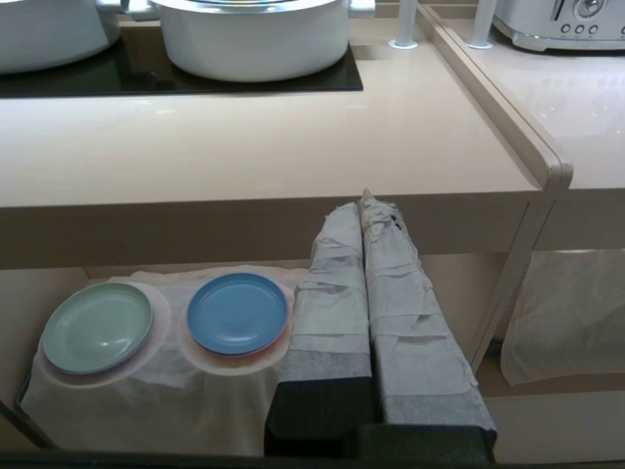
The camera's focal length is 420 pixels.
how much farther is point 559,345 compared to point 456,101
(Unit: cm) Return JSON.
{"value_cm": 19.3}

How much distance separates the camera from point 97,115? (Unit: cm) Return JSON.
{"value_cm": 59.3}

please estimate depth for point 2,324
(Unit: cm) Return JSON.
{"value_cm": 73.7}

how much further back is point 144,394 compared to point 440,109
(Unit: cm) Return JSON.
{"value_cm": 15.3}

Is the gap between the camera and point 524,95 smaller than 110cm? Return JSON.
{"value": true}

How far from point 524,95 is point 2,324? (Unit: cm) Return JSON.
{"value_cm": 95.4}

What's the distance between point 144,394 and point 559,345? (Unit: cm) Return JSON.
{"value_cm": 79.4}

